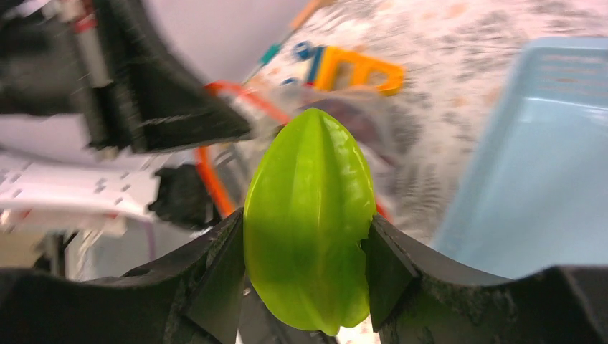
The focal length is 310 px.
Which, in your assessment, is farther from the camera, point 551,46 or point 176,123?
point 551,46

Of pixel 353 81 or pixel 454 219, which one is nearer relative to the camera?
pixel 454 219

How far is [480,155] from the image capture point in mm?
281

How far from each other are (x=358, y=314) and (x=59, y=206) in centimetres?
41.4

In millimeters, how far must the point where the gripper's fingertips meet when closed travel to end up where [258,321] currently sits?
356

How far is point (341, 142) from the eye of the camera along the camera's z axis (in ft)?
0.399

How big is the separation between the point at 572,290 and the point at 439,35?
471 mm

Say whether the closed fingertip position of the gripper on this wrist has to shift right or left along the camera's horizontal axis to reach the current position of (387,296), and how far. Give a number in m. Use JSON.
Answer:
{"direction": "right", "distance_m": 0.026}

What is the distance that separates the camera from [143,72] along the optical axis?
7.48 inches

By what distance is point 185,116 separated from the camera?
0.214 meters

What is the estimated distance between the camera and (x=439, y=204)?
1.182 ft

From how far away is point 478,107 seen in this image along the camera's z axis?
1.212ft

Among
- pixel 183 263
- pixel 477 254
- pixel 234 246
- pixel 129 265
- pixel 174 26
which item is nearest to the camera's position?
pixel 183 263

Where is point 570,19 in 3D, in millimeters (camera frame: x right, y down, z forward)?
(295, -175, 344)

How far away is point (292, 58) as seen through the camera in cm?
57.7

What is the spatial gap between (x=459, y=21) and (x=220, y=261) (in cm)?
46.3

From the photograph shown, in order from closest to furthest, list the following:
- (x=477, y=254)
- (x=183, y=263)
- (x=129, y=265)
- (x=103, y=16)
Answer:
(x=183, y=263), (x=103, y=16), (x=477, y=254), (x=129, y=265)

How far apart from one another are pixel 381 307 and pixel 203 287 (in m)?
0.059

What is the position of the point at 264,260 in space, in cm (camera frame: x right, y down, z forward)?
(-1.6, 3.3, 12.1)

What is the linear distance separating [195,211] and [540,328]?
1.362ft

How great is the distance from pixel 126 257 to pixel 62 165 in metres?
0.351

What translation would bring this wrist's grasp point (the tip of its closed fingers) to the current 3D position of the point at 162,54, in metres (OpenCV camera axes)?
(-0.089, -0.093, 0.042)

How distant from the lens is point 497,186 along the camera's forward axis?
0.333 metres

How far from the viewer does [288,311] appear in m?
0.125

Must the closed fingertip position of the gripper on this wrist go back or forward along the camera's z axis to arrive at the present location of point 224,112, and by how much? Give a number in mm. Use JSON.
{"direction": "forward", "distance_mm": 72}

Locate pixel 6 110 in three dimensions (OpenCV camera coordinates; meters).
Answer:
(-0.181, -0.040, 0.185)

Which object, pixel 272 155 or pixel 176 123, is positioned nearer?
pixel 272 155
